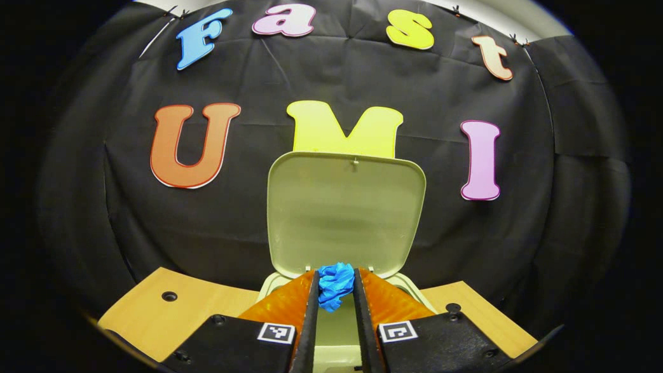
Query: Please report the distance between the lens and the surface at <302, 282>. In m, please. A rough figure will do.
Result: Around 0.12 m.
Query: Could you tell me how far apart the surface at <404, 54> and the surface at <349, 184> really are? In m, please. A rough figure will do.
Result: Around 0.60 m.
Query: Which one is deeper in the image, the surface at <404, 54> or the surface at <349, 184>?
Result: The surface at <404, 54>.
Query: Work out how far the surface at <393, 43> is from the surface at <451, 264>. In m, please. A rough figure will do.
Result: Around 0.85 m.
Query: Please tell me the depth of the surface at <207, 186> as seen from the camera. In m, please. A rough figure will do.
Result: Around 0.47 m.
